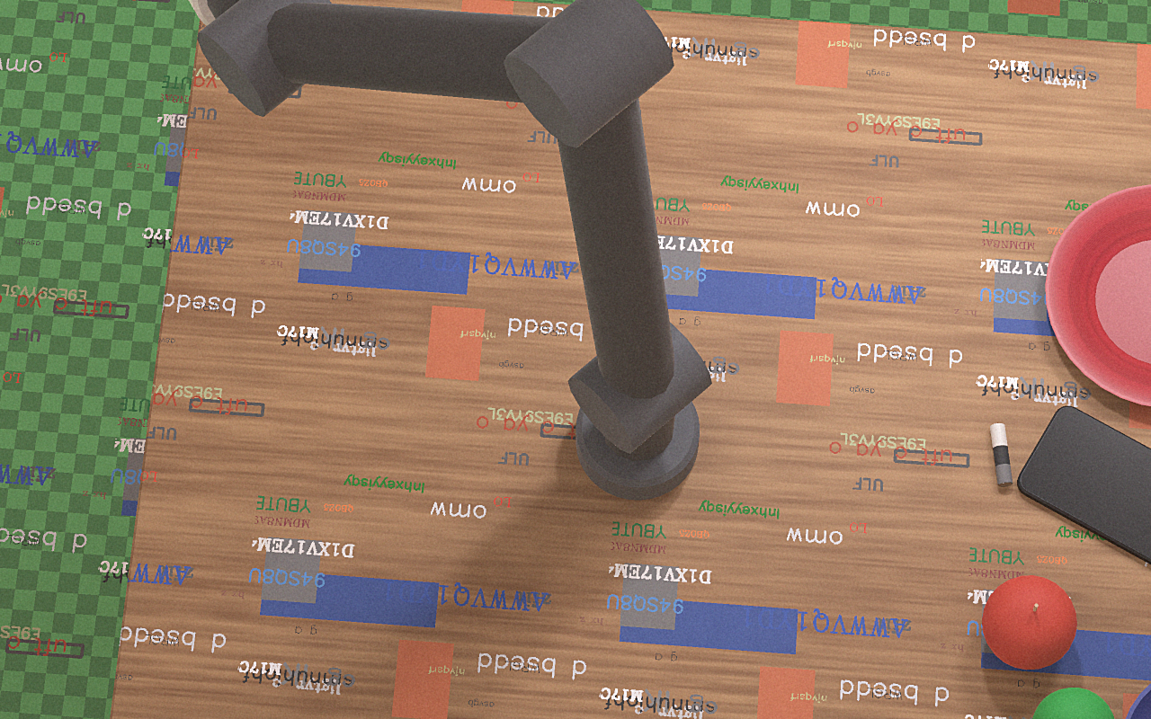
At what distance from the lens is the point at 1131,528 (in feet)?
7.996

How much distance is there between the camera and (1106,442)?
2.460 m

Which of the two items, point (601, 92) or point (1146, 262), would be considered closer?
point (601, 92)

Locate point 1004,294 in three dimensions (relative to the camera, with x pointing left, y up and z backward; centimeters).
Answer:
(-30.6, 4.6, -250.9)

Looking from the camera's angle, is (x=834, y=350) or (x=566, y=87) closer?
(x=566, y=87)

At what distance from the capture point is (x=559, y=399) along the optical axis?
2481 millimetres

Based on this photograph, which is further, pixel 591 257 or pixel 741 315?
pixel 741 315

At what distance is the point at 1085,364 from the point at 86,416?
1109mm

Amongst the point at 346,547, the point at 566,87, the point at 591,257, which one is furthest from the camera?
the point at 346,547

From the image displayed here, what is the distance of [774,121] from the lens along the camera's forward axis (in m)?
2.558

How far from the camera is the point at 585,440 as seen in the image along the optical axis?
2.432m

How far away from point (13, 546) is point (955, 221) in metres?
1.057

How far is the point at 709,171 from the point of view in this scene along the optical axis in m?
2.544

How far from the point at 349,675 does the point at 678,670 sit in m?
0.225

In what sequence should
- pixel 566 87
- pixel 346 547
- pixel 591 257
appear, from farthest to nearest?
pixel 346 547, pixel 591 257, pixel 566 87

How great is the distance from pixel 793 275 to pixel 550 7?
0.902 feet

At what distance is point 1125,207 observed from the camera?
2518mm

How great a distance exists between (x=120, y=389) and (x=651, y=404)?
3.381 feet

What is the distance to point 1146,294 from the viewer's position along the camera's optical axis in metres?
2.505

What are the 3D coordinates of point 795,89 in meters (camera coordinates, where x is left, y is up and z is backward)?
(-0.160, 0.197, -2.567)

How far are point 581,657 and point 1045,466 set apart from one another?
35.0 cm

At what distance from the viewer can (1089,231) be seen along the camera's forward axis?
2.512 metres

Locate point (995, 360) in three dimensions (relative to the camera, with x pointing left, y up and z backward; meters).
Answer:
(-0.297, -0.001, -2.491)
